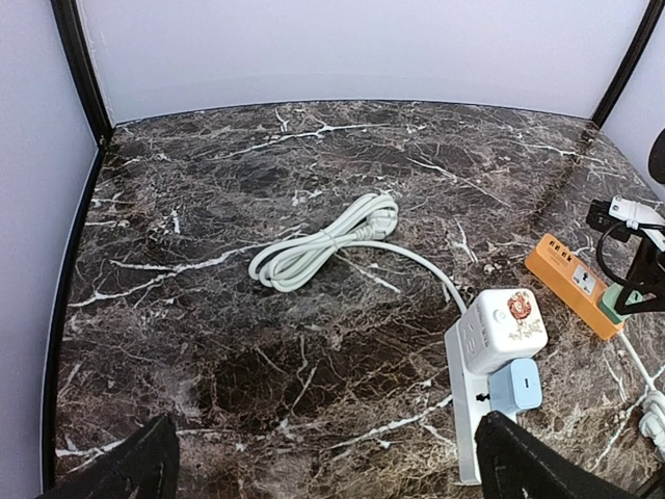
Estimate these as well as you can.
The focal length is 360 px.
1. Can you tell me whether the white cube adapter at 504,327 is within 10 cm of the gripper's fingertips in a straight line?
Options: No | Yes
No
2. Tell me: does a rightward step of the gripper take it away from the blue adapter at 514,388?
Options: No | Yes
No
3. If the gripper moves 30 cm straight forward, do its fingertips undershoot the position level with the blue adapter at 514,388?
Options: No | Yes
No
